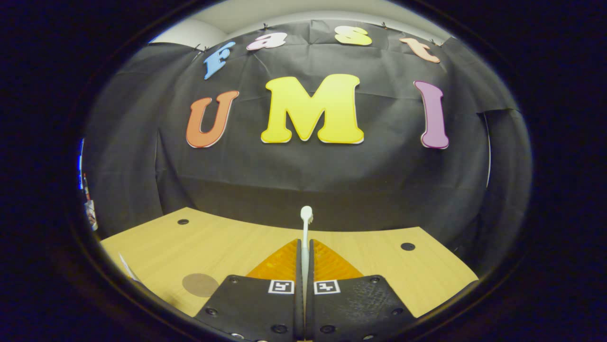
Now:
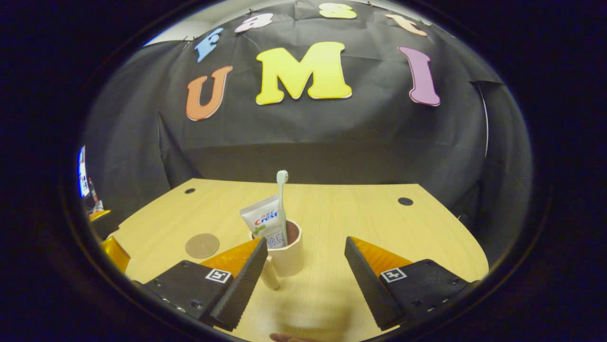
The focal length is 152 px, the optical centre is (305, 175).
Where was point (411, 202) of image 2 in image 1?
[413, 247]
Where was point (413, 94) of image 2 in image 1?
[425, 138]
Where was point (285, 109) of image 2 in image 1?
[291, 150]
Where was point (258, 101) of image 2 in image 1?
[263, 139]
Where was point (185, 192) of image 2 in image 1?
[178, 221]
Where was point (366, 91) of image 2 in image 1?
[378, 136]
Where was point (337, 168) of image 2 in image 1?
[341, 216]
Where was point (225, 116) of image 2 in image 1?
[226, 149]
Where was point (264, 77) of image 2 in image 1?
[272, 110]
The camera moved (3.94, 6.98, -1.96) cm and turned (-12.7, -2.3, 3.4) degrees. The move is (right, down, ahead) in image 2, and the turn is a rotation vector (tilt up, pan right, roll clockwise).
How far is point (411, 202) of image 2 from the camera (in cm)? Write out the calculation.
Match in image 1: (413, 247)
Lens distortion: too large to triangulate
Depth ≈ 40.4 cm
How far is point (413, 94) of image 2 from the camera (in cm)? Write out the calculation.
Match in image 1: (425, 138)
Lens distortion: too large to triangulate
Depth ≈ 34.9 cm
